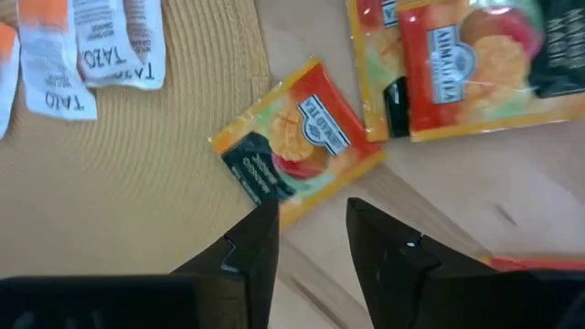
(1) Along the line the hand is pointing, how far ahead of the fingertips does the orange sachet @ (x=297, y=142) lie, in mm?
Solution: about 63 mm
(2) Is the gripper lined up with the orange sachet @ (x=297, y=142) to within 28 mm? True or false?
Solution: true
